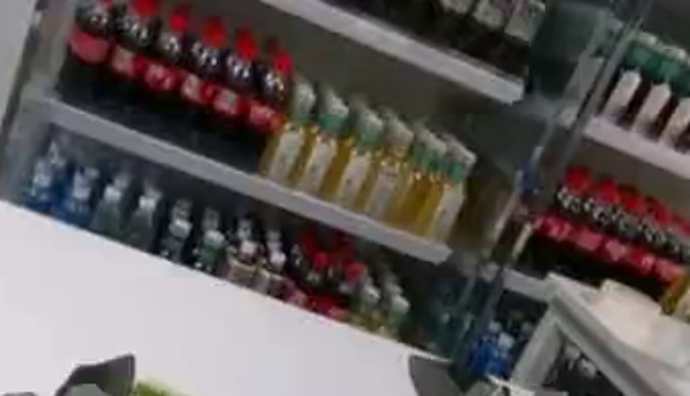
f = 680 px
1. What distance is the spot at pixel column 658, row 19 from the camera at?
Roughly 1684mm.
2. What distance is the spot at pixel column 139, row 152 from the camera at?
Roughly 1267mm.
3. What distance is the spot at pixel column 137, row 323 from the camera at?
Roughly 496mm.
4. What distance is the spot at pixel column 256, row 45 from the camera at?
Roughly 1429mm.
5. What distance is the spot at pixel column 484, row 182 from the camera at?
Roughly 1461mm.
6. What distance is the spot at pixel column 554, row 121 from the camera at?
Roughly 1329mm.
